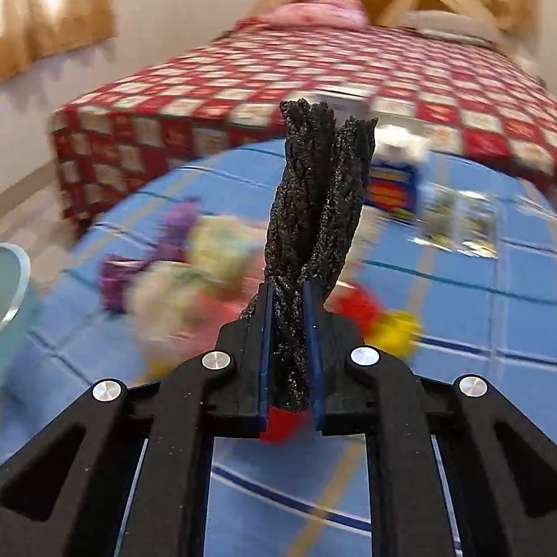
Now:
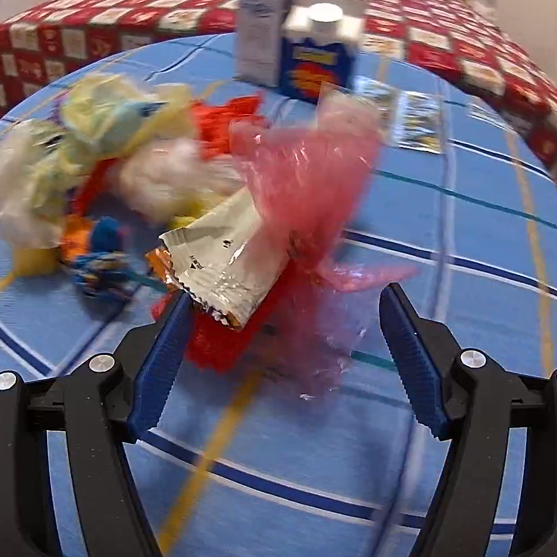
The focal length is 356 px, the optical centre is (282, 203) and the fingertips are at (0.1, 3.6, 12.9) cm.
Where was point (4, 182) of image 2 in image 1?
[149, 313]
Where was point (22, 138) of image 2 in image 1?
[165, 277]
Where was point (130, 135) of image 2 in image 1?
[245, 270]
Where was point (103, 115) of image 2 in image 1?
[230, 260]
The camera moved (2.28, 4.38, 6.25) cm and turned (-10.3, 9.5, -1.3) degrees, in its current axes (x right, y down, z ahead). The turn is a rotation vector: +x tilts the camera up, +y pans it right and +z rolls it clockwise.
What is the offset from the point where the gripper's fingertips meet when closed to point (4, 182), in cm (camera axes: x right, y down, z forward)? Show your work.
In image 1: (149, 313)
Lens distortion: too large to triangulate
Depth by eye ≈ 14.6 cm
Right of the camera ≈ -14.8 cm
Down from the camera ≈ -1.1 cm
From the fingertips = (right, down, depth) − fingertips = (-14.8, -1.1, 14.6) − (0.1, 3.6, 12.9) = (-14.9, -4.7, 1.7) cm
If I closed now, would that point be between the fingertips? no
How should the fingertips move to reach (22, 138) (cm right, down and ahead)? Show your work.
In image 1: (165, 277)
Lens distortion: too large to triangulate
Depth by eye ≈ 15.0 cm
Right of the camera ≈ -13.9 cm
Down from the camera ≈ -3.5 cm
From the fingertips = (right, down, depth) − fingertips = (-13.9, -3.5, 15.0) − (0.1, 3.6, 12.9) = (-14.0, -7.1, 2.1) cm
If I closed now, would that point be between the fingertips? no
